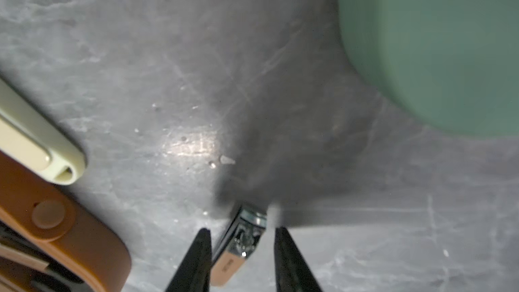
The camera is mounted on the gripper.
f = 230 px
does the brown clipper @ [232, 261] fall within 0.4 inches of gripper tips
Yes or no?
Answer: no
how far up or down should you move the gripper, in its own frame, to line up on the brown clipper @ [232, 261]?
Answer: down 0.8 inches
